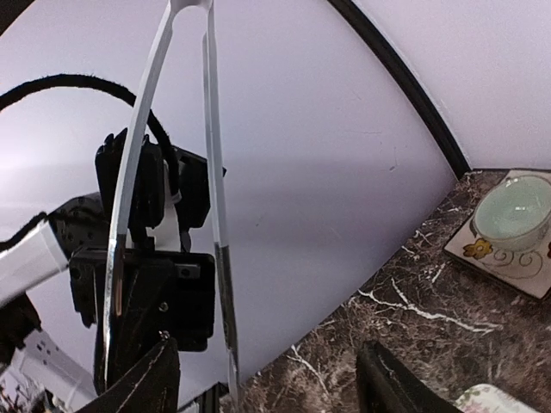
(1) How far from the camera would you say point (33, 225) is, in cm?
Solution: 23.3cm
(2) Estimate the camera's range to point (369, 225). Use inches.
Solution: 22.2in
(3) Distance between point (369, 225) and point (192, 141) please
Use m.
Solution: 0.376m
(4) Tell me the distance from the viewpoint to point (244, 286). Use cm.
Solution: 53.9cm
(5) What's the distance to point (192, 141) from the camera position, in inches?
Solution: 19.9in
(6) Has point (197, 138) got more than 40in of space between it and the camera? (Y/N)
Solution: N
